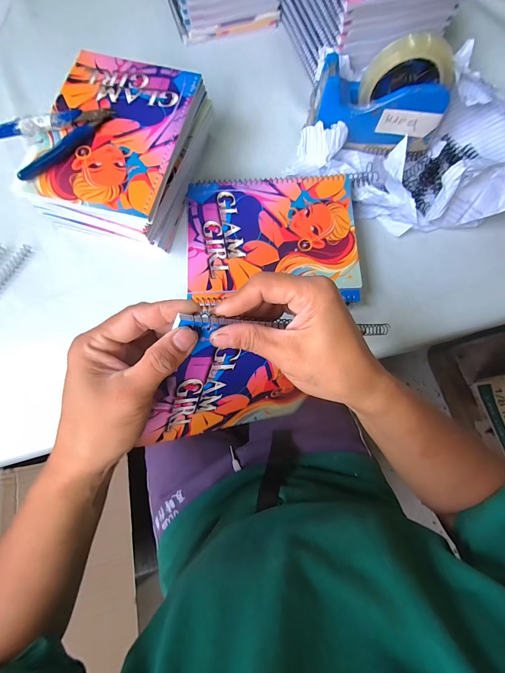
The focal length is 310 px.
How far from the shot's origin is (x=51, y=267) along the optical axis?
38.6 cm

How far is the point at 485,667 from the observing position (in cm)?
15.1

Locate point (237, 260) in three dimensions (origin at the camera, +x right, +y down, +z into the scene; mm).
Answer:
(-18, -87, 354)

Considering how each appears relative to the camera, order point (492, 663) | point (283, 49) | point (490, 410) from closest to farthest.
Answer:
point (492, 663)
point (283, 49)
point (490, 410)

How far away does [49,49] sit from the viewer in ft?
1.559

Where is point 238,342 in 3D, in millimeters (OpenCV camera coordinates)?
(-9, 4, 204)

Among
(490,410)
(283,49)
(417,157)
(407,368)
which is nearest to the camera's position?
(417,157)

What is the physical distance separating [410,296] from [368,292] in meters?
0.051

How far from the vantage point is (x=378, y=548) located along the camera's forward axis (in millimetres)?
229

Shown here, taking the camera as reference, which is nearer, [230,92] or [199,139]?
[199,139]

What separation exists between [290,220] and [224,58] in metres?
0.312

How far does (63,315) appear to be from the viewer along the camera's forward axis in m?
0.383

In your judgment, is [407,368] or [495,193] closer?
[495,193]

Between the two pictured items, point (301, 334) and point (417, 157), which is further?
point (417, 157)

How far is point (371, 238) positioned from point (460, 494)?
29.2cm

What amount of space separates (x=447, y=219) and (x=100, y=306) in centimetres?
45.1

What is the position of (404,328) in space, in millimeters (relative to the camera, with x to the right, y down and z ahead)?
(180, -9, 364)

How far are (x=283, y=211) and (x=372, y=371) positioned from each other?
0.247m

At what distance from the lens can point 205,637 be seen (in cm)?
20.2

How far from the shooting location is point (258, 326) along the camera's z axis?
203mm

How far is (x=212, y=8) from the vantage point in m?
0.453

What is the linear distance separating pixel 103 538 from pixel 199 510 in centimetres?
16.4

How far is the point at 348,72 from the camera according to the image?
389 mm
